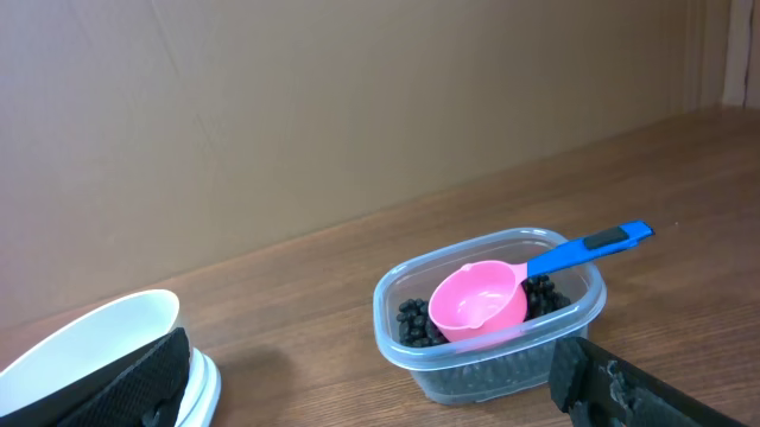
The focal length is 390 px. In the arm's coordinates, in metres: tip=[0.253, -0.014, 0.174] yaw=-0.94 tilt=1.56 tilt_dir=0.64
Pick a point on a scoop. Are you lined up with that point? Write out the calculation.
Scoop: at (479, 303)
Going straight down, the gripper lands: below the picture
Gap right in the picture ≈ 0.039 m
Gap up in the picture ≈ 0.177 m
Picture right, in the arm's axes = (cos(yaw), sin(yaw)) = (cos(-0.94), sin(-0.94)) = (0.590, -0.808)
Picture up, in the arm's axes = (-sin(yaw), cos(yaw)) = (0.808, 0.590)
Move = gap right * picture right + gap up * picture up = 0.039 * (0.590, -0.808) + 0.177 * (0.808, 0.590) = (0.166, 0.073) m
Target = tip + move = (0.253, -0.014) + (0.166, 0.073) = (0.419, 0.059) m
Distance to move = sqrt(0.166^2 + 0.073^2) = 0.181 m
Lined up (within 0.02 m)? 0.181 >= 0.02, so no
